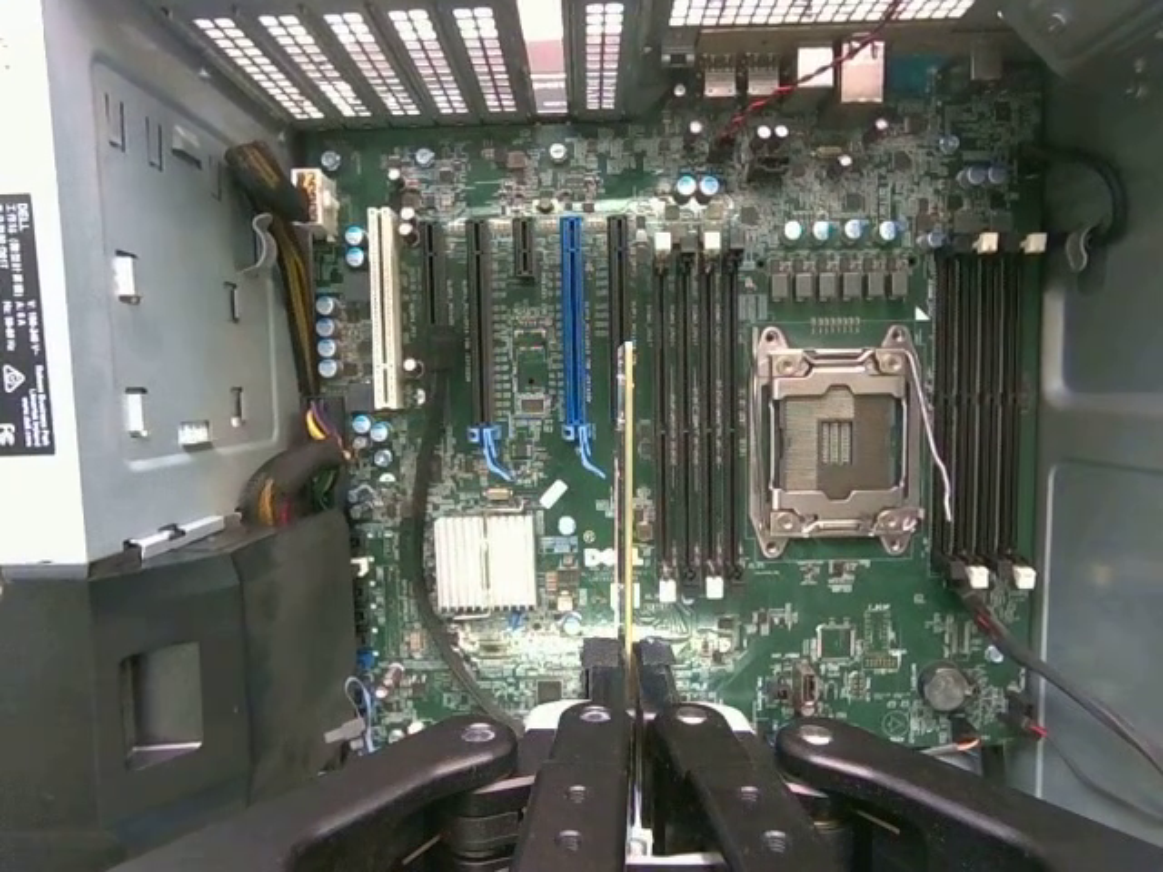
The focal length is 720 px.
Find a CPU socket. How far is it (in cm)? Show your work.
Pixel: (838, 435)
Opposite edges: (834, 350), (836, 537)
Span in the image = sqrt((836 - 834)**2 + (537 - 350)**2) = 187 px
Physical span ~ 8.3 cm
Depth = focal length * physical span / span in the image = 720 * 8.3 / 187 = 32.0 cm
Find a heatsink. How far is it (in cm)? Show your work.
Pixel: (486, 553)
Opposite edges: (437, 564), (535, 560)
Span in the image = sqrt((535 - 437)**2 + (564 - 560)**2) = 98 px
Physical span ~ 4.4 cm
Depth = focal length * physical span / span in the image = 720 * 4.4 / 98 = 32.3 cm
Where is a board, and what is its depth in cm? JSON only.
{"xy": [842, 607], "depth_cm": 32.7}
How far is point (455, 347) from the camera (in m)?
0.31
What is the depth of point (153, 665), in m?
0.20
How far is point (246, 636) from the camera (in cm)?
21.5
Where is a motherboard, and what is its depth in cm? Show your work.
Pixel: (745, 382)
Opposite edges: (335, 400), (1034, 400)
Span in the image = 1034 - 335 = 699 px
Physical span ~ 31.2 cm
Depth = focal length * physical span / span in the image = 720 * 31.2 / 699 = 32.1 cm
